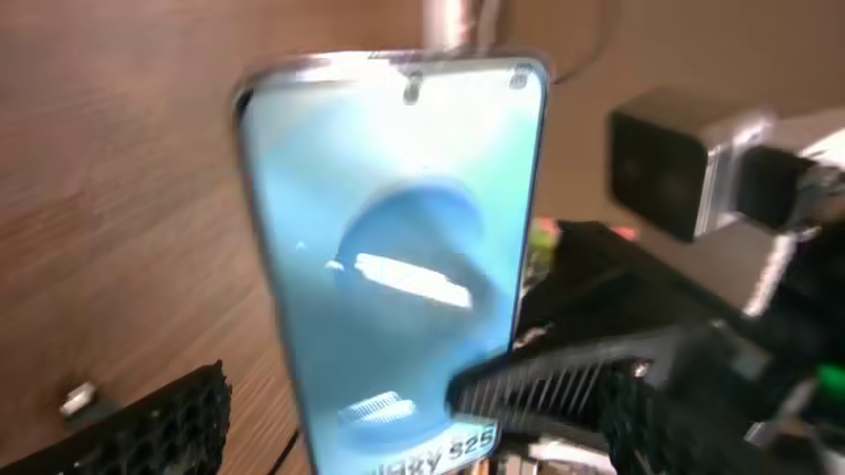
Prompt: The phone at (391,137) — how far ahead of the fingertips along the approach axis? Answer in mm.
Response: About 19 mm

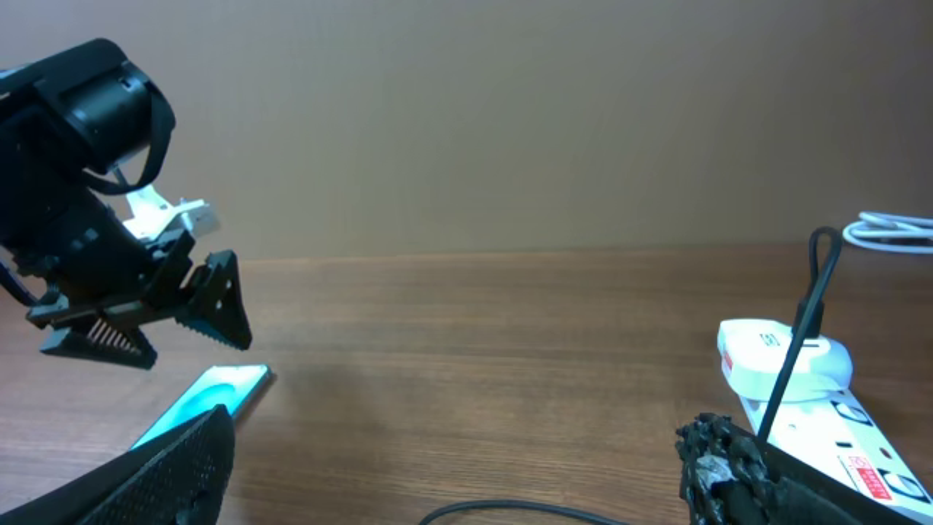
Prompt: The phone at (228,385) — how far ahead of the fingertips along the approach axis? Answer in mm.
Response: About 262 mm

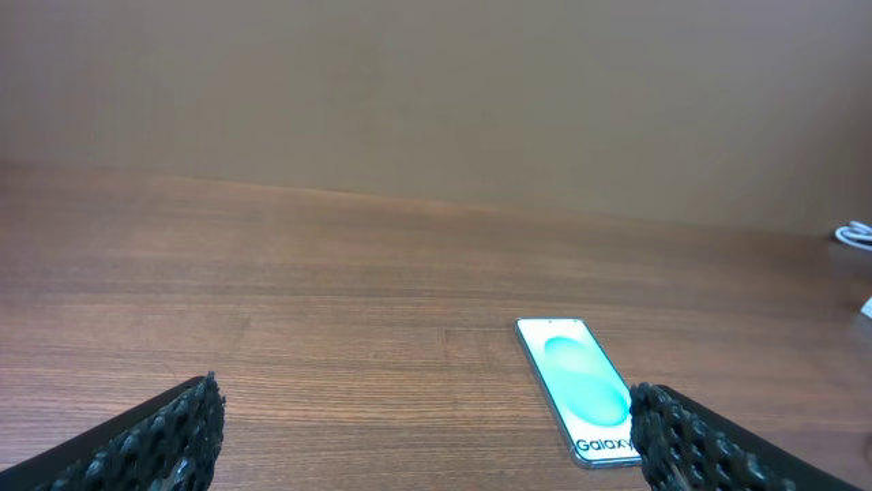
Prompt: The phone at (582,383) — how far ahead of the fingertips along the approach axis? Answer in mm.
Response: About 193 mm

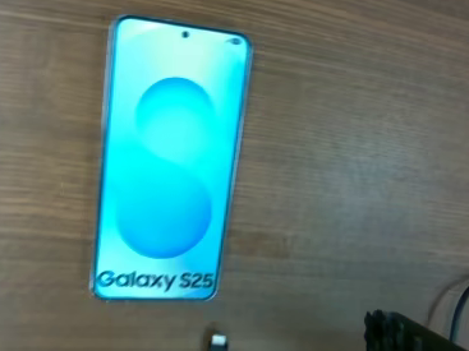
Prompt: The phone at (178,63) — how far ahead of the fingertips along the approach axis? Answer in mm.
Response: About 138 mm

